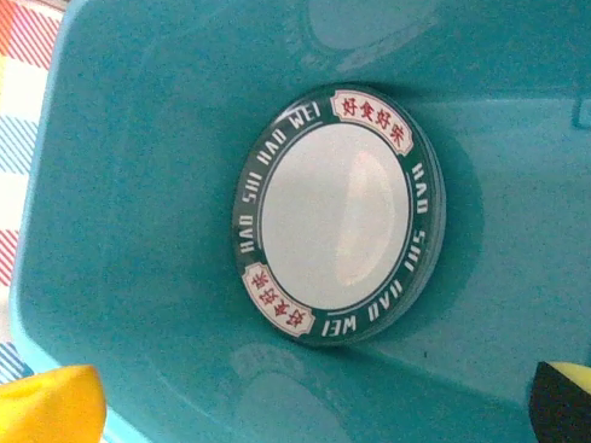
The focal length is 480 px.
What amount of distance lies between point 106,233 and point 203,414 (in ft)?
0.54

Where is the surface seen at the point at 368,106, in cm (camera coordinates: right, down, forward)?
(4.9, -7.7, 31.6)

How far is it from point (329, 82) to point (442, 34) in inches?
4.65

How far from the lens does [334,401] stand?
250 millimetres

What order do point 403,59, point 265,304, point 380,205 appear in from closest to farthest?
point 403,59 → point 380,205 → point 265,304

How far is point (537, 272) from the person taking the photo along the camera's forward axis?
0.26m

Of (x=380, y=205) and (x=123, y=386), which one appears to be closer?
(x=123, y=386)

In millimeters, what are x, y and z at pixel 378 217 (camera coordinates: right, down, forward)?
(56, -3, 315)

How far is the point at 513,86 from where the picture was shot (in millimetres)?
273

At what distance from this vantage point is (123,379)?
9.48 inches

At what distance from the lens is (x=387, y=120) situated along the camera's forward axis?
1.001ft

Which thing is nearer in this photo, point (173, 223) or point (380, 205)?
point (380, 205)

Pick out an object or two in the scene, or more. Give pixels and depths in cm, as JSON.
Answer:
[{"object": "dark-rimmed plate", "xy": [339, 231], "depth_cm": 33.7}]

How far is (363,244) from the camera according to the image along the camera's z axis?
1.054ft

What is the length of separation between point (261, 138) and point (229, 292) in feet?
0.42

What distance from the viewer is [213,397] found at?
23.4 cm

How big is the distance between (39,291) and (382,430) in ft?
0.73

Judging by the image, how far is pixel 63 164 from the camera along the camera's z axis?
30.6cm
